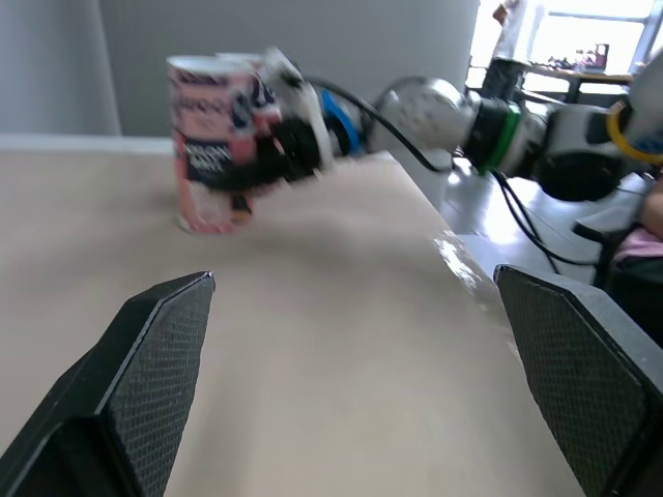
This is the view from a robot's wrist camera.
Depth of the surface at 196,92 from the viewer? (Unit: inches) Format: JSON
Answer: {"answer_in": 12.8}
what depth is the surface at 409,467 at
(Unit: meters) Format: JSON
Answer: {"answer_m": 0.192}
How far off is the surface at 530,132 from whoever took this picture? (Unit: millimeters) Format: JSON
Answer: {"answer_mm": 376}
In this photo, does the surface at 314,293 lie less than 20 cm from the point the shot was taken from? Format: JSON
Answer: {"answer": false}
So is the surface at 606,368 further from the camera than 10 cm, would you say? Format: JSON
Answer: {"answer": false}
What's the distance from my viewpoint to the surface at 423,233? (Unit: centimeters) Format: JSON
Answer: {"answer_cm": 41.7}
